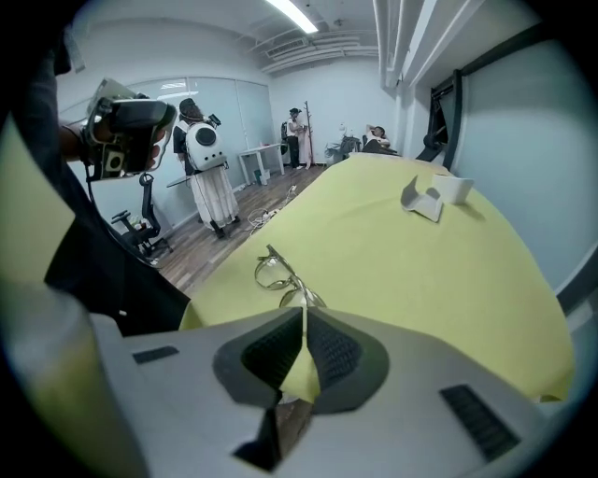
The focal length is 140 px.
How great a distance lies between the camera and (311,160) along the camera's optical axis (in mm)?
3443

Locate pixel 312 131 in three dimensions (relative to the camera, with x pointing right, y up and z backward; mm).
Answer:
(223, 2575, -2961)

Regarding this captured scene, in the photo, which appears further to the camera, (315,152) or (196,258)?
(315,152)

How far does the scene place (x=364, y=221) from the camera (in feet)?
0.896

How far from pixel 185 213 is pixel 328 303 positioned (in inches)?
107.41

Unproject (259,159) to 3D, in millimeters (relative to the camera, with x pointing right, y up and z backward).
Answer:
(-862, 1515, -2483)

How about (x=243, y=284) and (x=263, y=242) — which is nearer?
(x=243, y=284)

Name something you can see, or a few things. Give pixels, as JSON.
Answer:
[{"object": "glasses", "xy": [278, 274]}]

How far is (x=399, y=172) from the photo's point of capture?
1.815 ft

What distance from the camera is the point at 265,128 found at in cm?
292.1

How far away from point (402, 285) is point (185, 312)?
307 millimetres

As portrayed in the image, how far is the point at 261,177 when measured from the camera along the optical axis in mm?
2753

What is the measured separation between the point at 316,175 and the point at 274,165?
113.5cm

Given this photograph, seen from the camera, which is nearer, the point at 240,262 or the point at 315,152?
the point at 240,262

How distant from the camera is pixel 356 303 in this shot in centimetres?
15.3

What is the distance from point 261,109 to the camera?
261.2 centimetres

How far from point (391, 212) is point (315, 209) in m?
0.180

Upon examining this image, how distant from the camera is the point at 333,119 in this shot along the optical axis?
2632 millimetres
